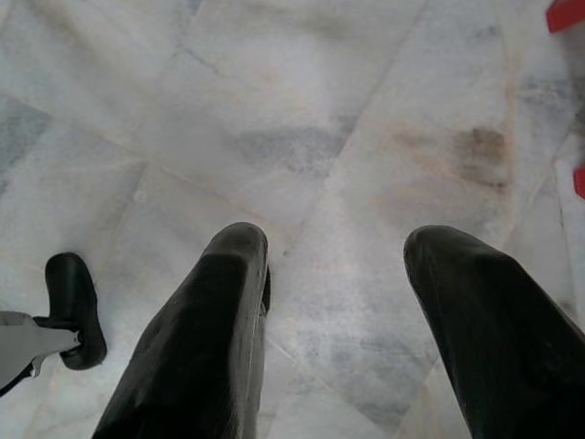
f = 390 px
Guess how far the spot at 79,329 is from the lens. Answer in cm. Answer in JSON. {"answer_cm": 59.9}
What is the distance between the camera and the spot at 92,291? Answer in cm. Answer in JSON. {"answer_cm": 64.3}
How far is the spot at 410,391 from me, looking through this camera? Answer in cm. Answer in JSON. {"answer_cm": 65.4}
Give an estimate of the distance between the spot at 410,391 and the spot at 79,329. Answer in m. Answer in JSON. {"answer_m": 0.548}
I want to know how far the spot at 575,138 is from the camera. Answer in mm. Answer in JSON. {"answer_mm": 648}
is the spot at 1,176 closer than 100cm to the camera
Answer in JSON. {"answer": true}
